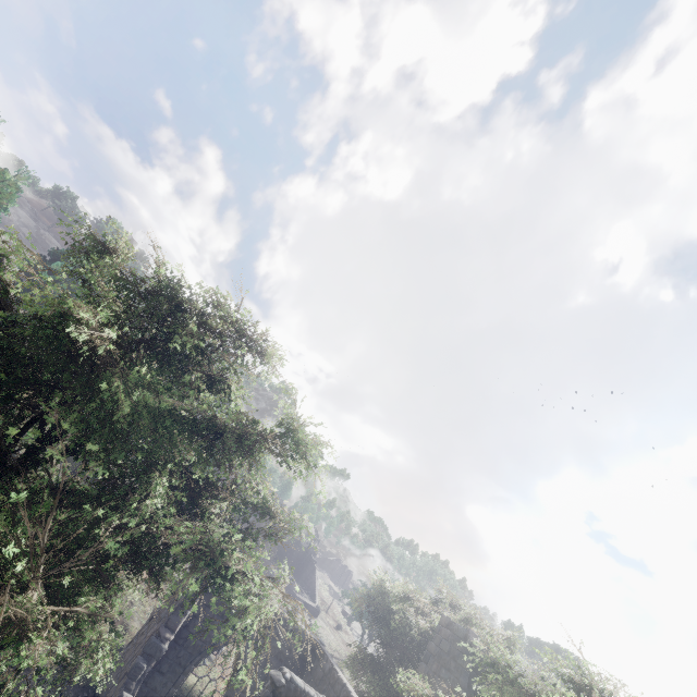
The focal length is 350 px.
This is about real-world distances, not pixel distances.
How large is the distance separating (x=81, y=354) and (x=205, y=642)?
12.7 m

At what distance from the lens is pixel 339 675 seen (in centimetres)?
1145

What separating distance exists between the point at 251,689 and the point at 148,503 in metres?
12.3

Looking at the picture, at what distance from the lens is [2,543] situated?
2736mm

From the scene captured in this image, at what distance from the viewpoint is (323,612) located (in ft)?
155

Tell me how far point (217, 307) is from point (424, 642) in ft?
63.3

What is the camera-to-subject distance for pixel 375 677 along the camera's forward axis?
17.3 meters

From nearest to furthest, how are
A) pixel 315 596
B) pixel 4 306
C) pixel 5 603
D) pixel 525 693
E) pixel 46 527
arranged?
pixel 5 603 < pixel 46 527 < pixel 525 693 < pixel 4 306 < pixel 315 596

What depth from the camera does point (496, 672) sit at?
4957 millimetres

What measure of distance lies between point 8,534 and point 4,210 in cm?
2885

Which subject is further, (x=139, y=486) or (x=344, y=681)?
(x=344, y=681)

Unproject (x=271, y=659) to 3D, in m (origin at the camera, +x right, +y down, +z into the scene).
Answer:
(-2.77, 11.24, 12.59)

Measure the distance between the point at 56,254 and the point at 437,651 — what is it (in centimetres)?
3936

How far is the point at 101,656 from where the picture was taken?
476 centimetres

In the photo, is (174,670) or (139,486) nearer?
(139,486)

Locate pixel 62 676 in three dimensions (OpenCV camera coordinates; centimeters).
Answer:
(-373, 429, 455)

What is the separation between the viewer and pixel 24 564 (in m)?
2.51

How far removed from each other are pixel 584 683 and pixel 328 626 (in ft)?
162

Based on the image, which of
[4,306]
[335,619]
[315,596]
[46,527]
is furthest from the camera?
[335,619]

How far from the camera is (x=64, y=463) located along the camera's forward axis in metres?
2.86

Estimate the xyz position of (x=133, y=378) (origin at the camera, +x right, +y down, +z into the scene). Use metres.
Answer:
(-2.47, 0.34, 4.00)

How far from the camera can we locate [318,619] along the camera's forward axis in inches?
1642

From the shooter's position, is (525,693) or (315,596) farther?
(315,596)
